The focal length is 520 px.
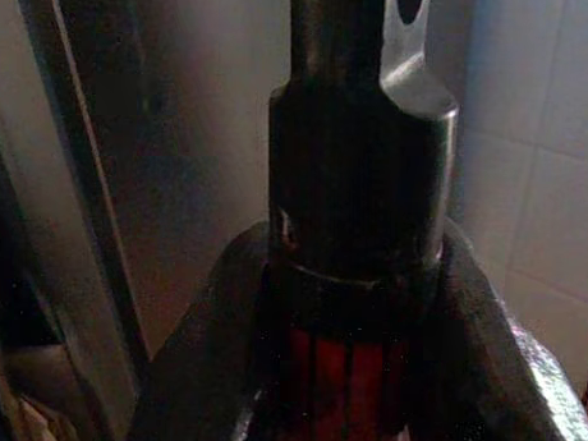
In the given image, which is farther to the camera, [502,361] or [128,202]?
[128,202]

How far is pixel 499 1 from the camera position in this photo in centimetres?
75.1

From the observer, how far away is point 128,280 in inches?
17.26

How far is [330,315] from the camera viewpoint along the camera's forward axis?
66mm

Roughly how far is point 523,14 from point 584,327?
0.50 meters

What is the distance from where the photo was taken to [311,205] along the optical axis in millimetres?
62

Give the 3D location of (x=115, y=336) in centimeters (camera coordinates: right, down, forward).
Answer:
(-16.4, 10.7, 48.4)

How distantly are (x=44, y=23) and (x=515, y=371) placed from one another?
0.36 m

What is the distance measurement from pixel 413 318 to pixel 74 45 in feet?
1.14

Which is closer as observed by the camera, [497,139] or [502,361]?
[502,361]

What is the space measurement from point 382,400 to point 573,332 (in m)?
0.92

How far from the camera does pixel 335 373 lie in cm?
6.9

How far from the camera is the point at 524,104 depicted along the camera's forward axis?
77.8 cm

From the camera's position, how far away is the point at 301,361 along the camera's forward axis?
0.07 meters

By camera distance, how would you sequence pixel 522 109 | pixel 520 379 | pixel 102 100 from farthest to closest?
pixel 522 109 → pixel 102 100 → pixel 520 379

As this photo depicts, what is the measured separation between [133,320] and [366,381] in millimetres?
423

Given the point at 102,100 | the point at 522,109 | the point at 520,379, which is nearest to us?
the point at 520,379

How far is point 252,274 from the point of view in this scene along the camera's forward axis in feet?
0.23

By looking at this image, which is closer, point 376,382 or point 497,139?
point 376,382

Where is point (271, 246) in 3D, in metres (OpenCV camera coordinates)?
(-0.003, 0.003, 0.070)

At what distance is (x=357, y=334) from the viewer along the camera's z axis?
0.217 ft

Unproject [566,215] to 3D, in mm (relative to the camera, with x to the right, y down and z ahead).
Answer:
(418, -8, 789)

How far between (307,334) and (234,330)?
11mm
